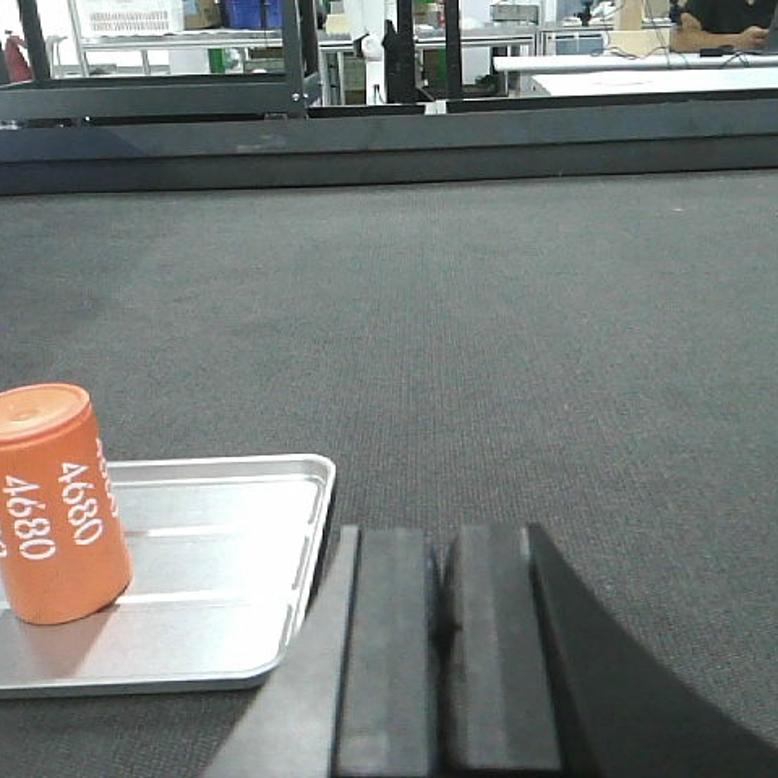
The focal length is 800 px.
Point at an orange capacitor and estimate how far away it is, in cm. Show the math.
Position in the image: (28, 441)
Edge pixels: (11, 389), (87, 615)
Apparent size = √((87 - 11)² + (615 - 389)²) = 238 px
Physical size ≈ 9.1 cm
Distance from the camera = focal length × physical size / apparent size = 800 × 9.1 / 238 = 30.6 cm
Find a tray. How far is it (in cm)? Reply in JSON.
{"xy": [226, 534], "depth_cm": 35.5}
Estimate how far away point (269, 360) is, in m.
0.527
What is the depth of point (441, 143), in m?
0.950
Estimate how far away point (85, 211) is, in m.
0.901
